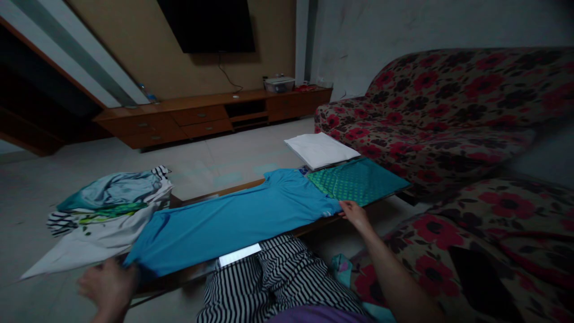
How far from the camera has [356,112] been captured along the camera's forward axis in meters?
1.174

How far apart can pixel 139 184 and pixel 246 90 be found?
6.222 feet

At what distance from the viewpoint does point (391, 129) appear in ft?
3.274

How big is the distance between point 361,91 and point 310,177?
6.052ft

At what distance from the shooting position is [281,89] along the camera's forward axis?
1708mm

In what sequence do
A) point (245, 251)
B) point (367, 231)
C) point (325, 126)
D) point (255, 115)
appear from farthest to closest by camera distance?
point (255, 115), point (325, 126), point (245, 251), point (367, 231)

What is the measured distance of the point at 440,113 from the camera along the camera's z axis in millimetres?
960

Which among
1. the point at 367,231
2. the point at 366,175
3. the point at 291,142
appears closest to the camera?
the point at 367,231

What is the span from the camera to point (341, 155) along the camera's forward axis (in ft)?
2.286

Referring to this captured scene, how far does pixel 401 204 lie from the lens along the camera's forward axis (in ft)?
3.182

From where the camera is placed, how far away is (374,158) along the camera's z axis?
3.221 feet

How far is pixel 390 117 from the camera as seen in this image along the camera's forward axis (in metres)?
1.235

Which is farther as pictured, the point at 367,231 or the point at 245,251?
the point at 245,251

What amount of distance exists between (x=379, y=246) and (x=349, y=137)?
3.010ft

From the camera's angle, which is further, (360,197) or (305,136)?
(305,136)

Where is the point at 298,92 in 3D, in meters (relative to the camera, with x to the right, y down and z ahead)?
(0.120, -1.235, 1.755)

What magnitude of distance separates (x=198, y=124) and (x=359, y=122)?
5.174 feet

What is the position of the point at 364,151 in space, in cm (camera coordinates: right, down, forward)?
(55.0, -14.0, 101.7)

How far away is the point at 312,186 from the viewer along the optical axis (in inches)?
22.13

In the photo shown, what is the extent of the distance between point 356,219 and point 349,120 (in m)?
1.059

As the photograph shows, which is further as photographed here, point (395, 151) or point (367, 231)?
point (395, 151)

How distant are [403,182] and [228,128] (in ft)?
5.889

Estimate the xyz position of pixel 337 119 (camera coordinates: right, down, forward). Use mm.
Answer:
(378, -486, 1088)
